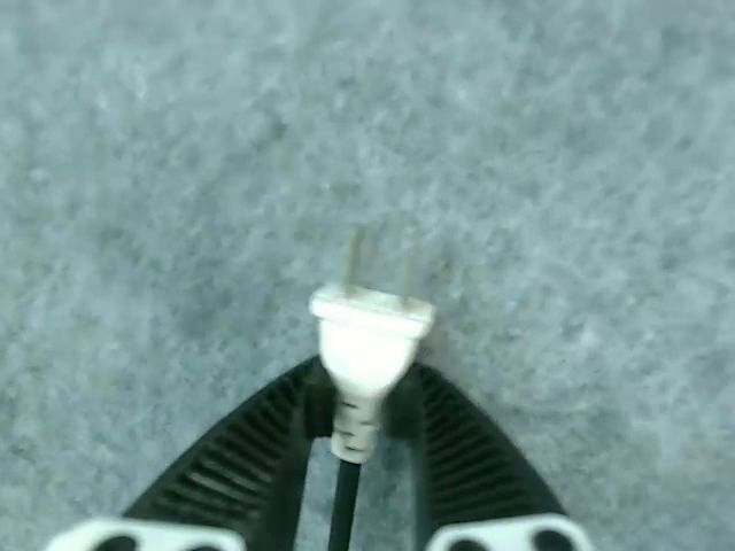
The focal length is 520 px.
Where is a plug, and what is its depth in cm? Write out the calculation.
Pixel: (371, 330)
Endpoints: (318, 330), (405, 370)
Apparent size = sqrt((405 - 318)^2 + (370 - 330)^2) = 96 px
Actual size ≈ 2.0 cm
Depth = focal length * actual size / apparent size = 520 * 2.0 / 96 = 10.8 cm
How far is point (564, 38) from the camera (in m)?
0.086
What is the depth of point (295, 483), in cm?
9.4
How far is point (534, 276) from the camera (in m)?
0.100
